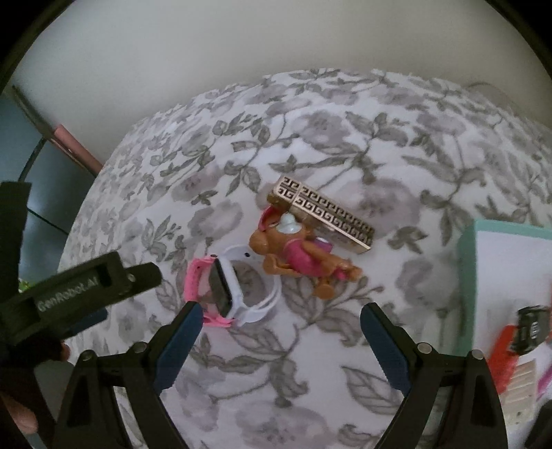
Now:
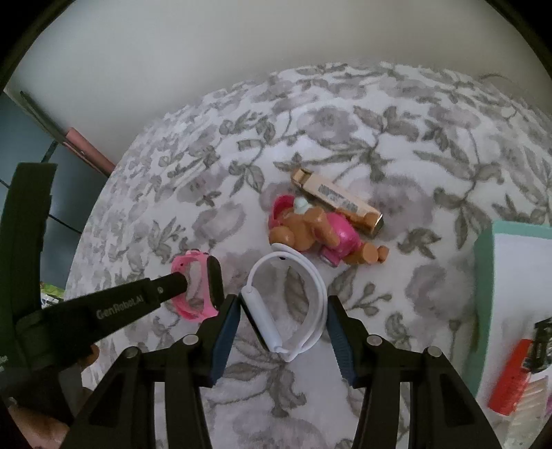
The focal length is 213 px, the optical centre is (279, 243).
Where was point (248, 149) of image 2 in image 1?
[243, 150]
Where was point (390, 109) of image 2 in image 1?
[381, 116]
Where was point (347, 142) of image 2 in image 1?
[340, 146]
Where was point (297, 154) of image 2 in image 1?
[292, 156]
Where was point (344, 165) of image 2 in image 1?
[337, 168]
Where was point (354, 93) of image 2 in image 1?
[346, 98]
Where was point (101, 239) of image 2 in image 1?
[90, 239]
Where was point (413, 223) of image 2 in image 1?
[402, 221]
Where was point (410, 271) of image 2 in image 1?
[400, 265]
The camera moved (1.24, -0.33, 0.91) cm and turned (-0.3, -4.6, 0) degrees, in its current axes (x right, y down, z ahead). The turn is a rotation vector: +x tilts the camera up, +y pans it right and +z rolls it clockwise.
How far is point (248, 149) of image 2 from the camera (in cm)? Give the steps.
Same point in image 1: (243, 150)
Lens distortion: too large to triangulate
Estimated depth ≈ 23.5 cm
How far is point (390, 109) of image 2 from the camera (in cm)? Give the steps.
Same point in image 1: (381, 116)
Lens distortion: too large to triangulate
Estimated depth ≈ 17.7 cm
